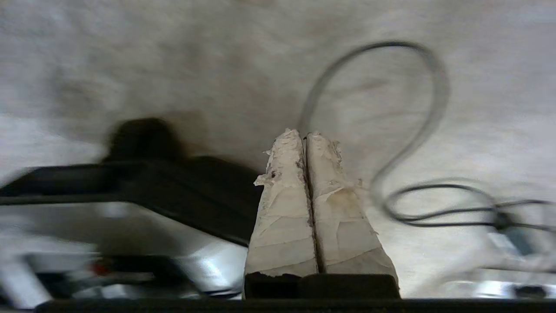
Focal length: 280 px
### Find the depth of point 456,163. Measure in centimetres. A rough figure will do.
50

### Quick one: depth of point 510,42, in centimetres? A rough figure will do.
38

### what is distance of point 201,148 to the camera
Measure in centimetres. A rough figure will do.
55

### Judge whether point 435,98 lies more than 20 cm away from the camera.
yes

